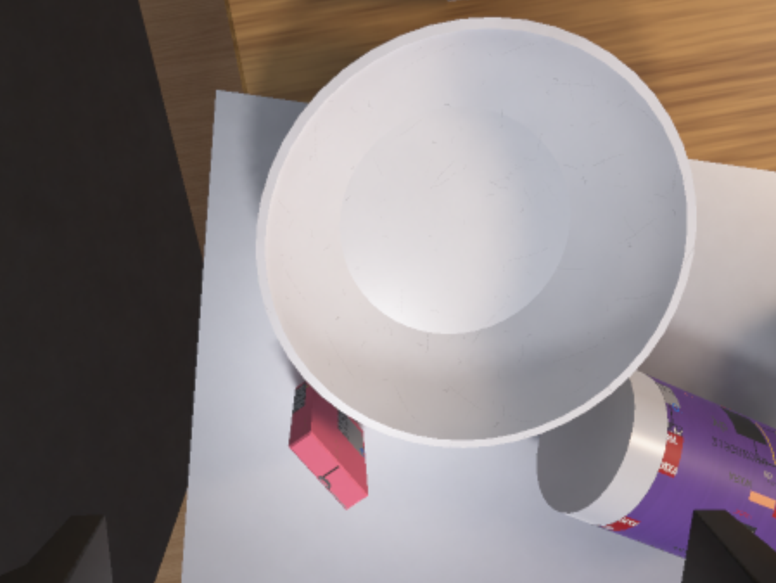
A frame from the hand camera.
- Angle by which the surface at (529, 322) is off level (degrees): 39
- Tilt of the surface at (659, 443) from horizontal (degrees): 34
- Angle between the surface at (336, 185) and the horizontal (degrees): 39
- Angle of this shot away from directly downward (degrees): 19
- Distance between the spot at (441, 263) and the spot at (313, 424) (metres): 0.086
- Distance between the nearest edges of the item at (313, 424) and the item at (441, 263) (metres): 0.015
